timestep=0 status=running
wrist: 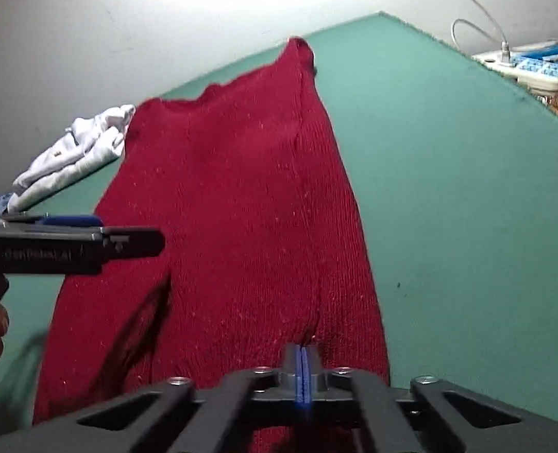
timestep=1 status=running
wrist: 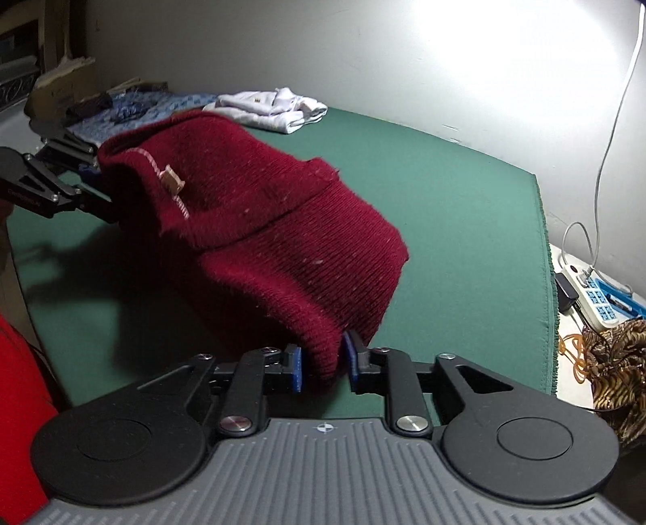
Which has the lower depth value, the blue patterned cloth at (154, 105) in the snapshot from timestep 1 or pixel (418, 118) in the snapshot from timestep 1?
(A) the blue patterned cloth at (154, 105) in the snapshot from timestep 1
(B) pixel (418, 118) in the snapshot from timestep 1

B

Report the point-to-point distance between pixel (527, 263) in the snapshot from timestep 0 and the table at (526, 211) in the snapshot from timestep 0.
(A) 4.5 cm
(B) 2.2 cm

A

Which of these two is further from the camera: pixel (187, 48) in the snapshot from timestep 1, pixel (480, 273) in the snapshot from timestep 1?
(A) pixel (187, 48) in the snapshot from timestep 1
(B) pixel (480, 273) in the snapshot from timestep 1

A

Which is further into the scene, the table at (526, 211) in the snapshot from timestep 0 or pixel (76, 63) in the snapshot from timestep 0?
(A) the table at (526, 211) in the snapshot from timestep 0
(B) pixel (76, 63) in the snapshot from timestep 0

B

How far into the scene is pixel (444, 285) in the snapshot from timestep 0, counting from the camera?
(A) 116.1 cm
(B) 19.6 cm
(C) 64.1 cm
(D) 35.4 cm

B

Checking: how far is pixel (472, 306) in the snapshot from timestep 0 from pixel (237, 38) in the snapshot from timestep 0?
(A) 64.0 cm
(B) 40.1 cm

A

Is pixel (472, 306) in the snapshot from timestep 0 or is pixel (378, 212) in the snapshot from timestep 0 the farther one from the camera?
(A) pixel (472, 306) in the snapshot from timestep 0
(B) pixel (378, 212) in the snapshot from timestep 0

B

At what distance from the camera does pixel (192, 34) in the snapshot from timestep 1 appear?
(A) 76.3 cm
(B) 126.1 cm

A

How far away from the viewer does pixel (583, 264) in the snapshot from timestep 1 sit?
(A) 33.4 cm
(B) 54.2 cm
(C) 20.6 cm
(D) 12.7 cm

B

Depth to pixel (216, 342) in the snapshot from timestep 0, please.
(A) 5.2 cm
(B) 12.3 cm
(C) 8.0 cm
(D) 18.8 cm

D

